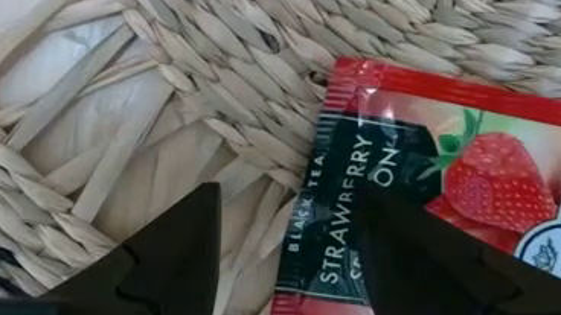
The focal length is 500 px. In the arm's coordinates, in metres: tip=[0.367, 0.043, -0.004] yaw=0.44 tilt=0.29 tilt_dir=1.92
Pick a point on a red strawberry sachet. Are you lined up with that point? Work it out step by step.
Red strawberry sachet: at (554, 175)
Spot straight below the gripper: (292, 207)
Offset right in the picture ≈ 0.053 m
Offset up in the picture ≈ 0.008 m
Picture right, in the arm's axes = (cos(yaw), sin(yaw)) = (cos(0.44), sin(0.44)) = (0.905, 0.426)
Picture up, in the arm's axes = (-sin(yaw), cos(yaw)) = (-0.426, 0.905)
Move = offset right × picture right + offset up × picture up = 0.053 × (0.905, 0.426) + 0.008 × (-0.426, 0.905) = (0.045, 0.030) m
New position = tip + move = (0.367, 0.043) + (0.045, 0.030) = (0.412, 0.073) m
Length of the move = √(0.045² + 0.030²) = 0.054 m
Lined up (within 0.02 m)? 0.054 ≥ 0.02, so no
